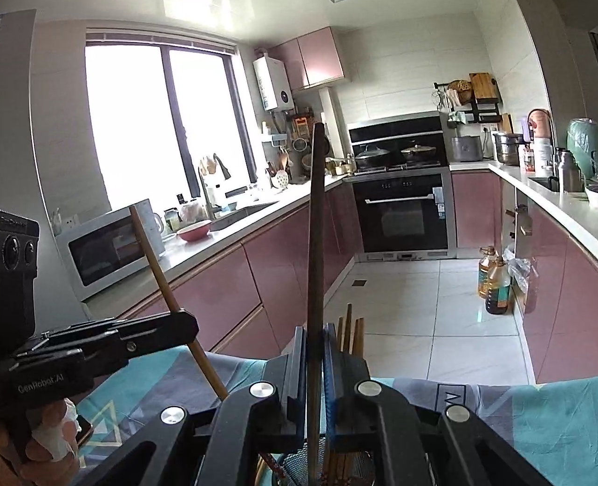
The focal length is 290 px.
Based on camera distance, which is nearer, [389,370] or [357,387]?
[357,387]

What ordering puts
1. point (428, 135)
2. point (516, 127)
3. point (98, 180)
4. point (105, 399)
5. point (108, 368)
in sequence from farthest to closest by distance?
point (428, 135), point (516, 127), point (98, 180), point (105, 399), point (108, 368)

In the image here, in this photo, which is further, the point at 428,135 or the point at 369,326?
the point at 428,135

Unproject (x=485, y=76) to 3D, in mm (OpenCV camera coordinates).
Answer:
(1599, -1509, 1797)

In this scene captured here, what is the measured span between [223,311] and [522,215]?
1529 millimetres

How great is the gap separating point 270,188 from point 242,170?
288 mm

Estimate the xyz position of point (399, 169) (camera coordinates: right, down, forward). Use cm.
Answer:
(78.2, -59.0, 210.6)

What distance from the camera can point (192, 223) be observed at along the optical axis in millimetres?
1560

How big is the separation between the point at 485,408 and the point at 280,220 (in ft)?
4.423

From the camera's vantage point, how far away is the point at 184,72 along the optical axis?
67.74 inches

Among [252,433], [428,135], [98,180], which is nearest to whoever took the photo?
[252,433]

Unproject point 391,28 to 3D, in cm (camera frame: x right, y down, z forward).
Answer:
(82.8, -203.9, 202.4)

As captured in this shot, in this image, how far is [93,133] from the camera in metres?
1.085

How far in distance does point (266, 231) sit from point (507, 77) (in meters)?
2.115

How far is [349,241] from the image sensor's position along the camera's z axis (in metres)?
2.461

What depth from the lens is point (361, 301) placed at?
6.268 feet

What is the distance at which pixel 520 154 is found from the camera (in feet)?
4.264

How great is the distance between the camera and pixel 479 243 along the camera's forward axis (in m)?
1.959

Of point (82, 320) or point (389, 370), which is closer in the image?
point (82, 320)

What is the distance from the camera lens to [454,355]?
1.179 metres

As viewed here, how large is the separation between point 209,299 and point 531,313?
1379 millimetres

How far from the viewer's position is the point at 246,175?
2.364 metres

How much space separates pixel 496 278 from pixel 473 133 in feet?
4.743
